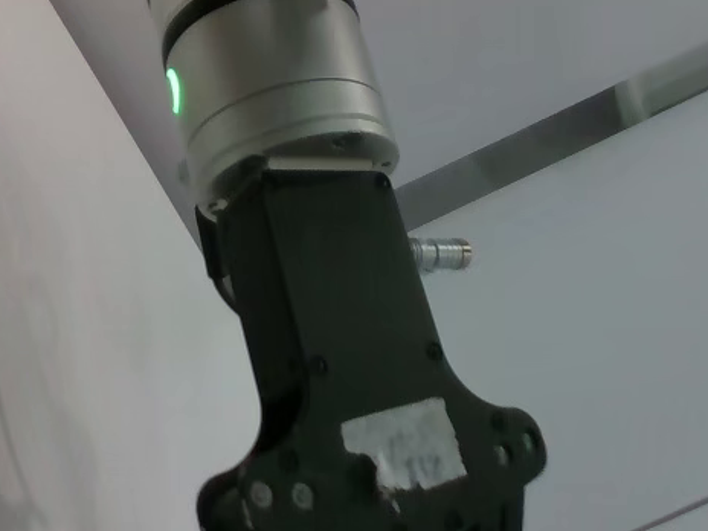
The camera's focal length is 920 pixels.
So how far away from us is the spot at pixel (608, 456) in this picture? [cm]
Roughly 67.3 centimetres.
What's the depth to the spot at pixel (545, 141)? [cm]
I'd say 98.1 centimetres.
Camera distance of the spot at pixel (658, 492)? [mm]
Looks like 637 millimetres.
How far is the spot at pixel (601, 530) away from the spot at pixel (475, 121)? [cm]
Looks like 45.0 centimetres.
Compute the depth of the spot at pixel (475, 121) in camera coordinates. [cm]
94.1 centimetres from the camera.
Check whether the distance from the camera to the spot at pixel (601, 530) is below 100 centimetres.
Yes.
